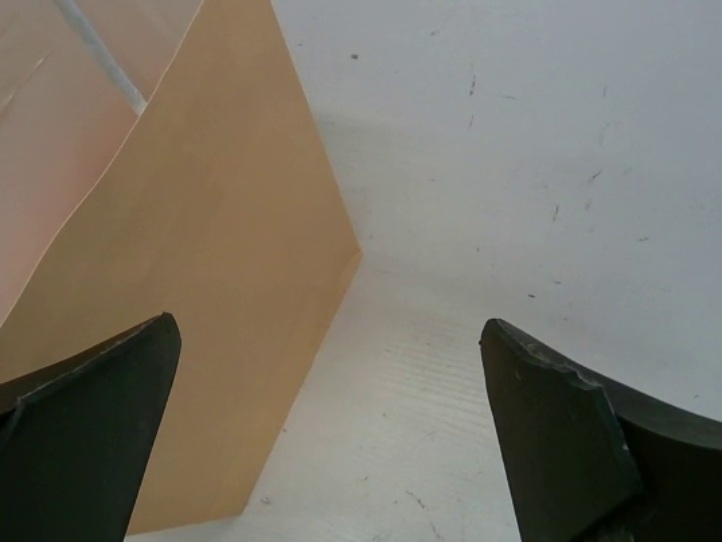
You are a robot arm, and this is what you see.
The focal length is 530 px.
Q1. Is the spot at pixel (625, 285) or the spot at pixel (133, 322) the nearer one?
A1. the spot at pixel (133, 322)

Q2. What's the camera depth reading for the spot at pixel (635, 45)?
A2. 44.4 cm

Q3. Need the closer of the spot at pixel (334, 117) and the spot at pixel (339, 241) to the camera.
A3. the spot at pixel (339, 241)

